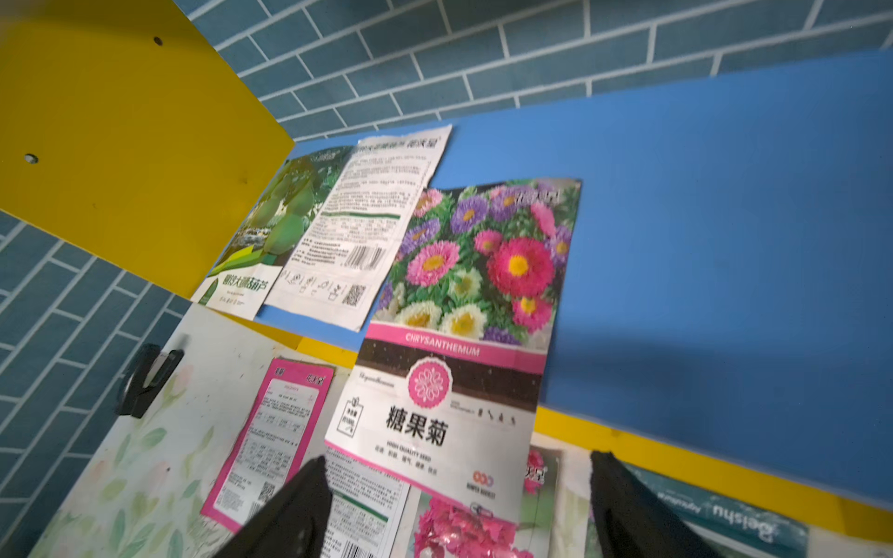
What advance is still needed to bring the fingertips level with the chrysanthemum bag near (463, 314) in centimetres? Just the number.
9.0
